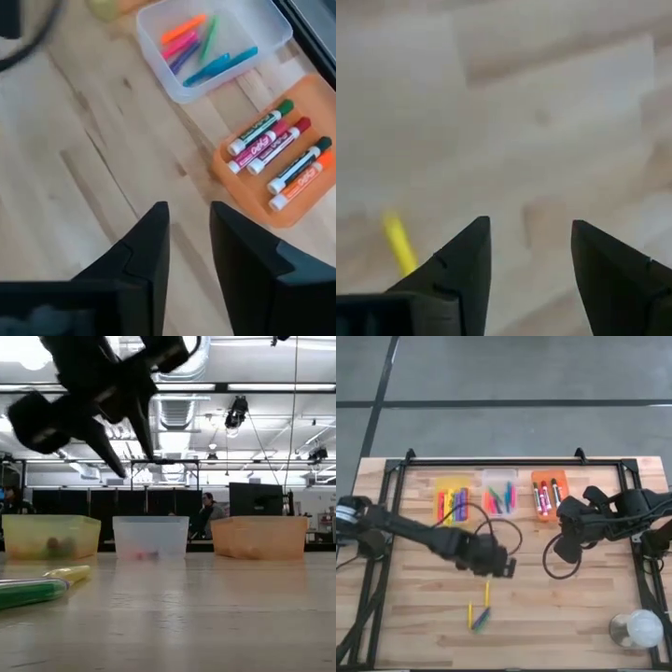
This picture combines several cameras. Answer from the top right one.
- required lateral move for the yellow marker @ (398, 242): Left
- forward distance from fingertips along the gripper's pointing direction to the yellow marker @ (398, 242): 6.2 centimetres
